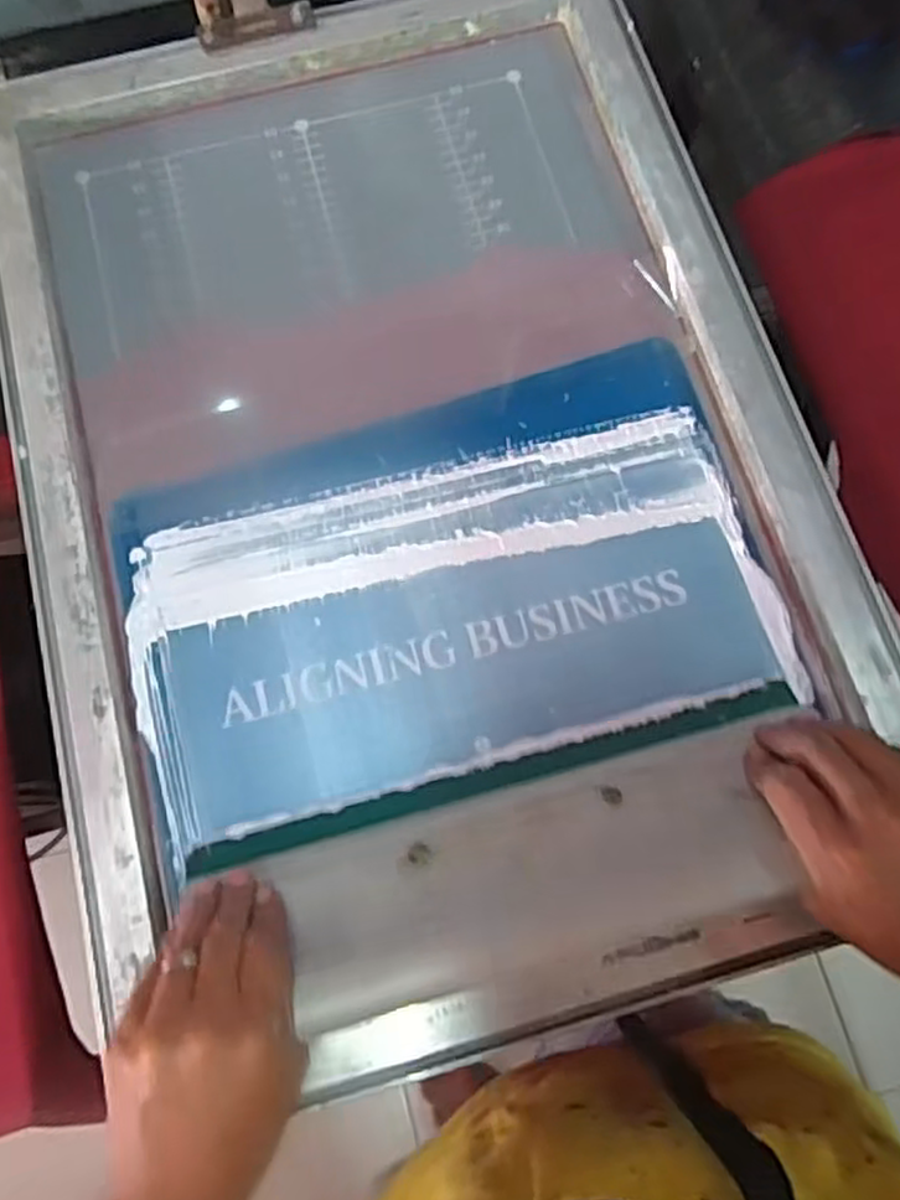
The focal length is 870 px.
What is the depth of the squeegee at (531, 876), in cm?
43.8
